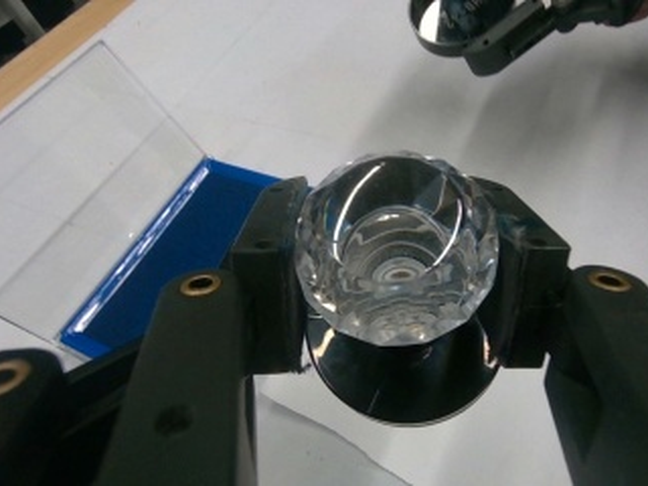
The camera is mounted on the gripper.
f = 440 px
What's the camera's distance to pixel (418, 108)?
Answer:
Around 0.303 m.
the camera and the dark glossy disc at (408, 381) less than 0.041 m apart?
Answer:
nope
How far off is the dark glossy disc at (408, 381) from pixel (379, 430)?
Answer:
Close to 0.109 m.
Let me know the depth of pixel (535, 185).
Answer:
It's roughly 0.250 m from the lens.
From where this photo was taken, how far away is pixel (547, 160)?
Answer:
Looks like 0.258 m.
